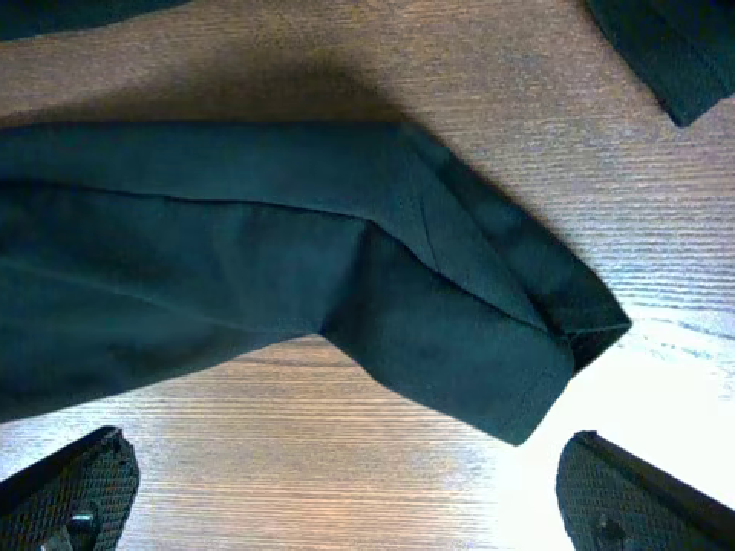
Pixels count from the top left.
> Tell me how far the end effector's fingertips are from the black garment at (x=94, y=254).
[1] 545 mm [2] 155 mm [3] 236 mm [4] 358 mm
2
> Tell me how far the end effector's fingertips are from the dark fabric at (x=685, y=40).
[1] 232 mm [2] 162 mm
2
